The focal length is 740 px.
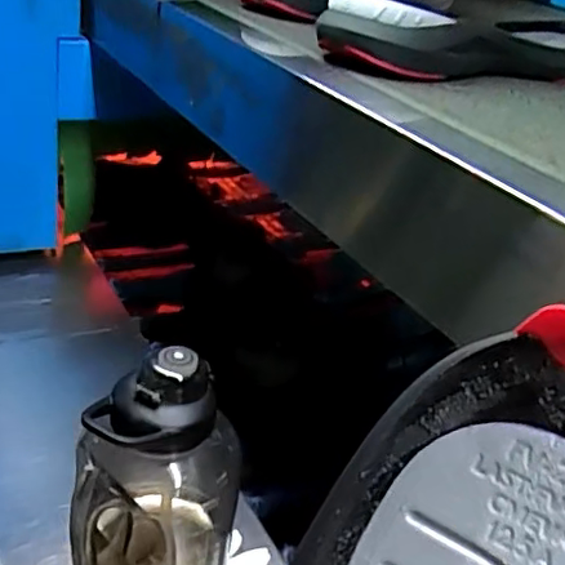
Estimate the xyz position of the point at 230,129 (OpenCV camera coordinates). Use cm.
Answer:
(-4.5, -13.1, 64.0)

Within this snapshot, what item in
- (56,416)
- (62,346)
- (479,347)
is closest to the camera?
(479,347)

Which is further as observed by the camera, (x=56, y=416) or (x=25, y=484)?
(x=56, y=416)

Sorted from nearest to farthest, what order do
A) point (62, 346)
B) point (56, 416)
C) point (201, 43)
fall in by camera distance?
point (201, 43)
point (56, 416)
point (62, 346)

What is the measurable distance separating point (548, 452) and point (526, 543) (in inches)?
1.02

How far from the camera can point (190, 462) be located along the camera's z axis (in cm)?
52.2

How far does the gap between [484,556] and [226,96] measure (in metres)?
0.496

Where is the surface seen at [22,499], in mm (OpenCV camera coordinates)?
(-242, 203, 673)

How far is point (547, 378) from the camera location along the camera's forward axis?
211 mm

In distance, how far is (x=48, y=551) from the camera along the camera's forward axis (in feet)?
2.069

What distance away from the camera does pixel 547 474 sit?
0.206 m

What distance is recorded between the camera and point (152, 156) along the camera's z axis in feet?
3.871

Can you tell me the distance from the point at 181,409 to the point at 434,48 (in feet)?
1.059

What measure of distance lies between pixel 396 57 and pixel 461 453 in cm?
40.7

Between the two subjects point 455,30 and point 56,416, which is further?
point 56,416

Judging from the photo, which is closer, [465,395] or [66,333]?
[465,395]

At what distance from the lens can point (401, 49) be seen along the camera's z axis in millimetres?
552

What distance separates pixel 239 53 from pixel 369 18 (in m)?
0.114

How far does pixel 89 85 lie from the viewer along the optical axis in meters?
0.982

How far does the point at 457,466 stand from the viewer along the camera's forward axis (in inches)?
8.38

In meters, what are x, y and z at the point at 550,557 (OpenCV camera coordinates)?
(0.073, 0.075, 0.201)

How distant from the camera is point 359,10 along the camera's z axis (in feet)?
1.770

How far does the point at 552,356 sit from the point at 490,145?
24.1 centimetres
